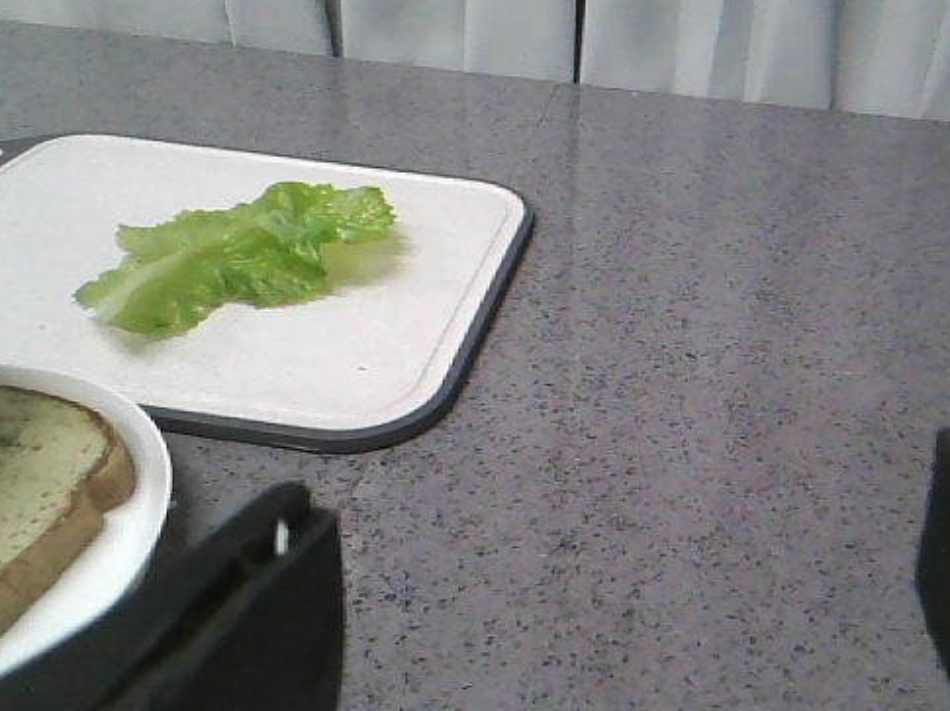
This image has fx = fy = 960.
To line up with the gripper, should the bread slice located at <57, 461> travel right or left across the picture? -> Right.
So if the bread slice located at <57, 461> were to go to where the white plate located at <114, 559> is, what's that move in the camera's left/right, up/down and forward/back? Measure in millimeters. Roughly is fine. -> Right 28 mm; down 29 mm; back 16 mm.
